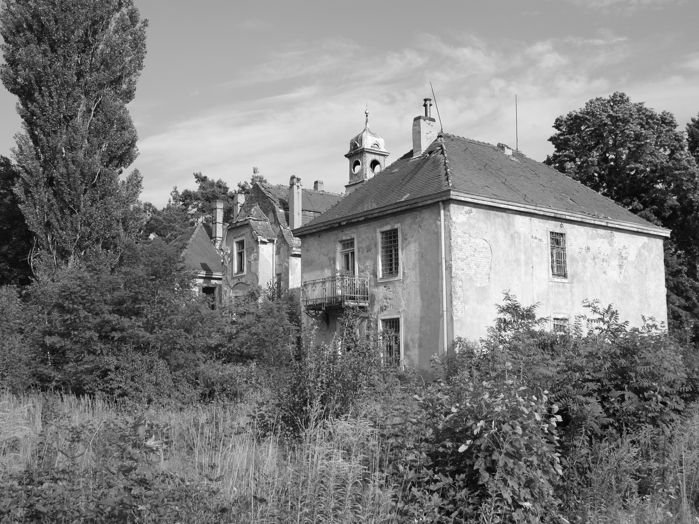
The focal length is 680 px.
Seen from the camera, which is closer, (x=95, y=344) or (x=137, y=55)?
(x=95, y=344)

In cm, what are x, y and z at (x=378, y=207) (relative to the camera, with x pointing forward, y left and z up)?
(2125, -92, 169)

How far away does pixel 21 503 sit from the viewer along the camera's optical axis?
6086 mm

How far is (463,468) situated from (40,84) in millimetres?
22592

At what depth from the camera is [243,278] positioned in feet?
102

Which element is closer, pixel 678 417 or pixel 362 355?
pixel 678 417

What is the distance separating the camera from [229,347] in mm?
19844

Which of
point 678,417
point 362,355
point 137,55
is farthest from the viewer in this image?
point 137,55

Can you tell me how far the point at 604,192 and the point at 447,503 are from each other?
2774 centimetres

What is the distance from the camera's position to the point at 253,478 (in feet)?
24.2

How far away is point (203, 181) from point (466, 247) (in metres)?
41.5

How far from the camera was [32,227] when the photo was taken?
76.3 feet

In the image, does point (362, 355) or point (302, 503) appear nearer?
point (302, 503)

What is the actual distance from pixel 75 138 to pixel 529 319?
54.2 ft

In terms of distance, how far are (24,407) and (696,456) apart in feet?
35.2

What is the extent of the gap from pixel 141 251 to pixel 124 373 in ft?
10.2

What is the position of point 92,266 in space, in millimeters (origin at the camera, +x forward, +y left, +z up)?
(17516, 6616, -107)

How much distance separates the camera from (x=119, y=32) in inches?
1009

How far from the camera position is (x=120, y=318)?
15867 millimetres

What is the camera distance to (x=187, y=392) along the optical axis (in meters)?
15.3

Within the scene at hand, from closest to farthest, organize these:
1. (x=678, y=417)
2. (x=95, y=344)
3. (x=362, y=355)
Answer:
(x=678, y=417), (x=362, y=355), (x=95, y=344)

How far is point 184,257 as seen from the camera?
1781 centimetres

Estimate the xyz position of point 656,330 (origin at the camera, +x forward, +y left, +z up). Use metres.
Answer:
(11.04, -4.99, -1.11)
